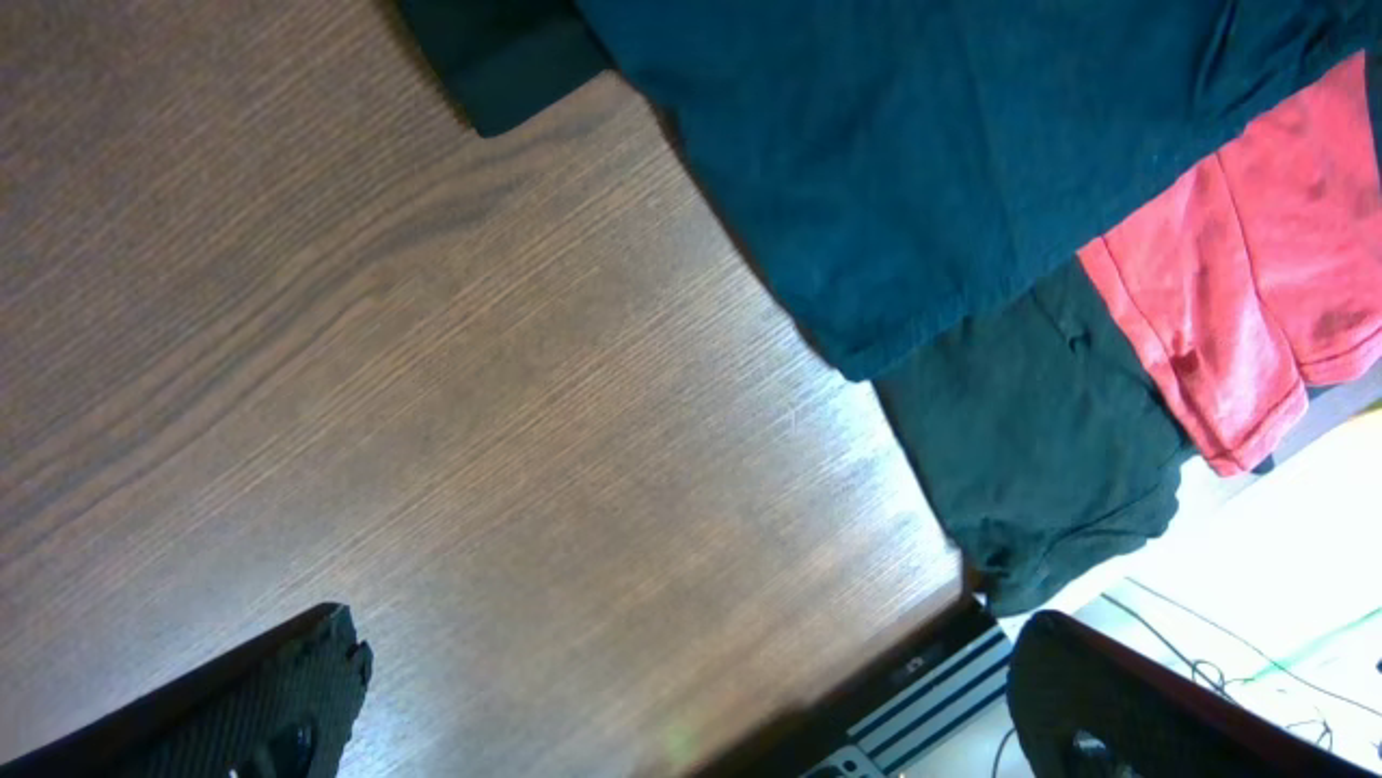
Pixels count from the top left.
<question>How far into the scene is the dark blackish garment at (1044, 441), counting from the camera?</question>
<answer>I'd estimate 34 centimetres.</answer>
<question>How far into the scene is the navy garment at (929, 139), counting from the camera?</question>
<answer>I'd estimate 26 centimetres.</answer>
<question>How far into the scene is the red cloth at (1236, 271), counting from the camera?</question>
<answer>I'd estimate 32 centimetres.</answer>
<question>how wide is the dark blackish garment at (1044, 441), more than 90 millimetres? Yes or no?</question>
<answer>yes</answer>
